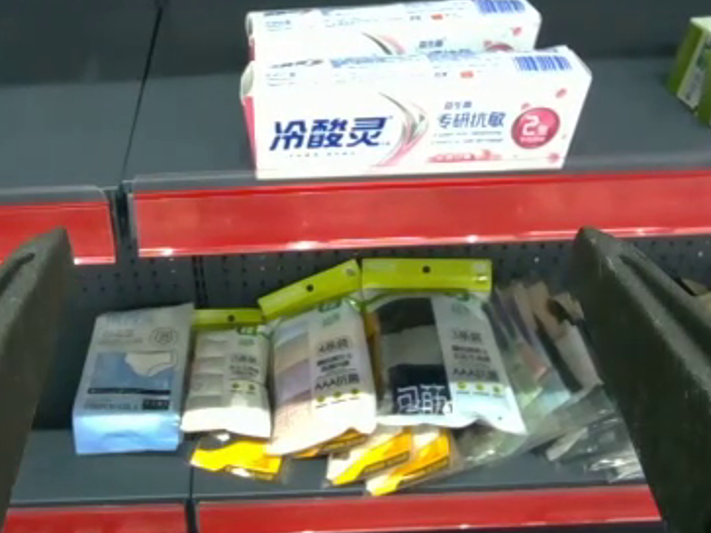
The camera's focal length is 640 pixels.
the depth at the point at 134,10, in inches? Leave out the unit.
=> 22.6
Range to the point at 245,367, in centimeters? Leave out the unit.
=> 75.5
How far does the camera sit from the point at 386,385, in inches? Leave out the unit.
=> 27.4
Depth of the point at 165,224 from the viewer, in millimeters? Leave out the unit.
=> 363
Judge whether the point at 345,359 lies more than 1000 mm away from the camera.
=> No
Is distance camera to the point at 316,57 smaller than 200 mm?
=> No
